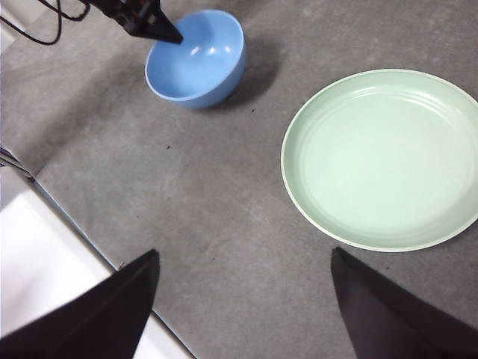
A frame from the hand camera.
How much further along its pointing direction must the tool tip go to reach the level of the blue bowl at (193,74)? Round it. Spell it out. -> Thirty-nine centimetres
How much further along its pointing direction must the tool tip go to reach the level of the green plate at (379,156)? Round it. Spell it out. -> Twenty-three centimetres
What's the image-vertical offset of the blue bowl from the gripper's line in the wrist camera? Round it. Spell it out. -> Four centimetres up
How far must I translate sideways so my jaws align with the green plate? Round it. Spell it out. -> Fourteen centimetres to the right
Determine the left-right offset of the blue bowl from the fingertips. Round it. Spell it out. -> Seven centimetres to the left
